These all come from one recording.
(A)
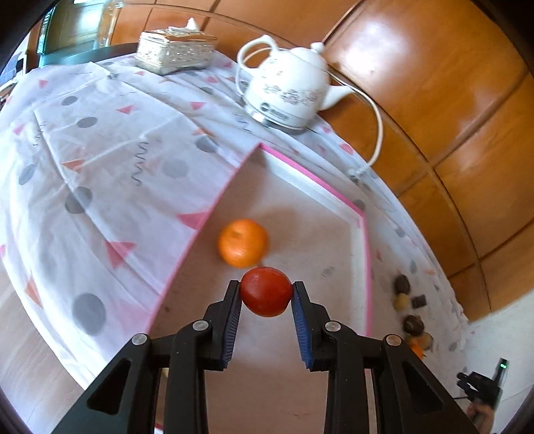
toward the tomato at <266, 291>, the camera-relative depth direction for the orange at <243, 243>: closer
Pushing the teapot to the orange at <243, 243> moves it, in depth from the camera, closer
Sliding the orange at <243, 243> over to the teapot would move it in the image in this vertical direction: up.
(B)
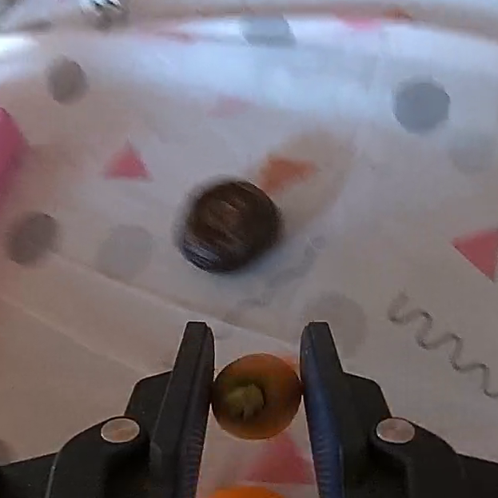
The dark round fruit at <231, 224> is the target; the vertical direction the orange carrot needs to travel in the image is up.
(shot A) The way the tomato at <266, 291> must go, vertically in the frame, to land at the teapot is up.
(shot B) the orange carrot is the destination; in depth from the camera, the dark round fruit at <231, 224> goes closer
